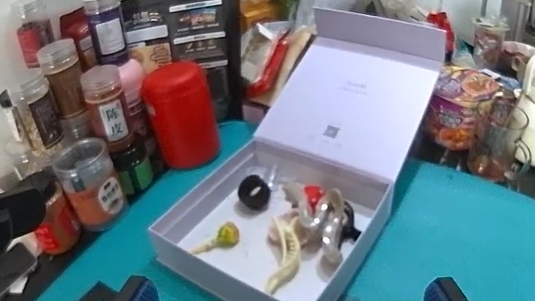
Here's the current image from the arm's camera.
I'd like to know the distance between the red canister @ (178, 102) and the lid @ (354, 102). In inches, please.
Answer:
10.1 inches
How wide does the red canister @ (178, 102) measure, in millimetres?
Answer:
99 millimetres
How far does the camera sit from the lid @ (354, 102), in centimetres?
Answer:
59.1 centimetres
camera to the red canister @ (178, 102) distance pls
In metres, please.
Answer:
0.587 metres
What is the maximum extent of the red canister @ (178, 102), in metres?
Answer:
0.168 metres
